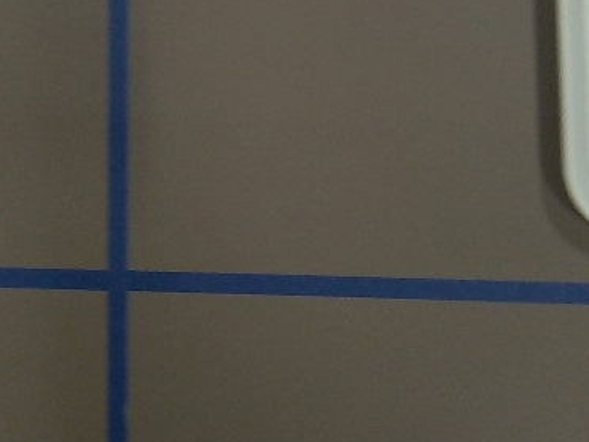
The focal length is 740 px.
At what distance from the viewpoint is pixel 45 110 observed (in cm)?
36.3

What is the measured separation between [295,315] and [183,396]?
2.57 inches

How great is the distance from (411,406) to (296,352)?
0.057 metres

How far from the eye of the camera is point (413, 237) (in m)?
0.347

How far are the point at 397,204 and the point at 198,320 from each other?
109 mm

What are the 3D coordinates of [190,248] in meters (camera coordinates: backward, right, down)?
(-0.354, -0.050, 0.013)

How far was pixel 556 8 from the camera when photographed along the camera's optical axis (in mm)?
351

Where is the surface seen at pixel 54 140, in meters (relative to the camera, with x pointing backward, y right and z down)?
(-0.362, -0.119, -0.040)

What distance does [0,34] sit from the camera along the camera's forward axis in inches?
14.47

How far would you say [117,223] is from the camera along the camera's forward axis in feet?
1.170

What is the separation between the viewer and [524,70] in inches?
13.76

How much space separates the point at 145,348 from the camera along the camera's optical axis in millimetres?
351

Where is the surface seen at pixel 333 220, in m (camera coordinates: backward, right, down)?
(-0.351, 0.018, 0.000)

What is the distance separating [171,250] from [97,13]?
0.125 meters

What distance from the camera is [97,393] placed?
0.350 metres

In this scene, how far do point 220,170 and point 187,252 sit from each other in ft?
0.139

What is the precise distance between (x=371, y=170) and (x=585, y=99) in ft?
0.335

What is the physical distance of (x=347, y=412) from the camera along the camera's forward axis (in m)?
0.344
